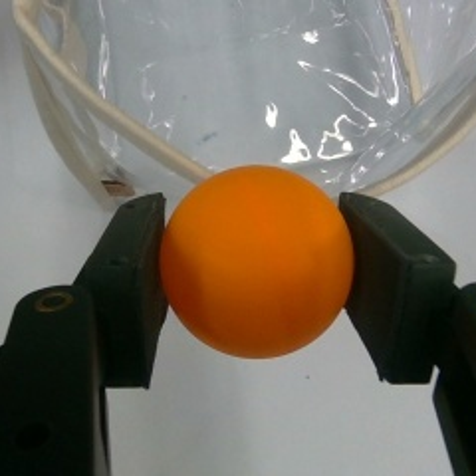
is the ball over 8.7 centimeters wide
no
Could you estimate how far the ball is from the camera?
8.8 centimeters
